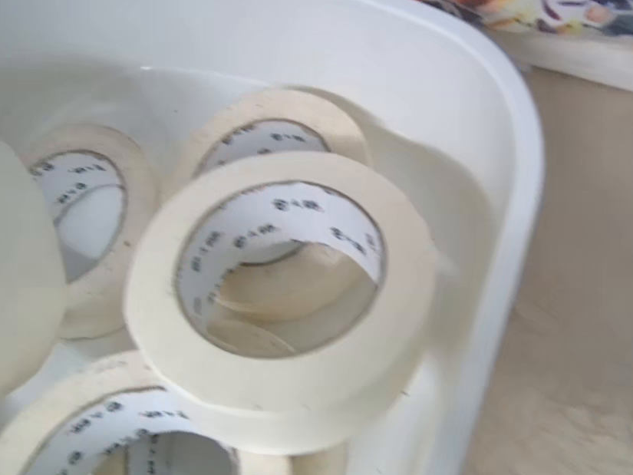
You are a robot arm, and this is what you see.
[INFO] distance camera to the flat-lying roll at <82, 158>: 0.324 m
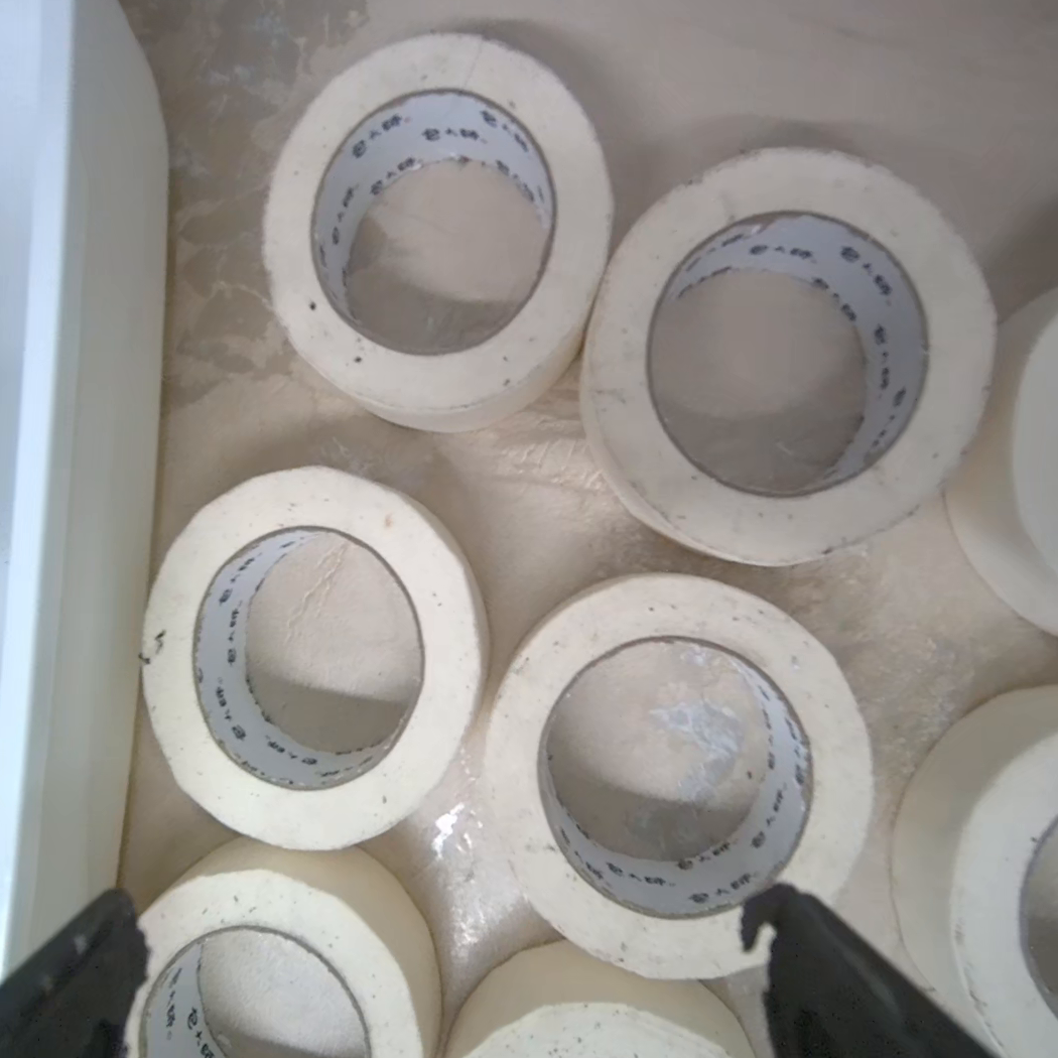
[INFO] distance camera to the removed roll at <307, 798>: 0.225 m
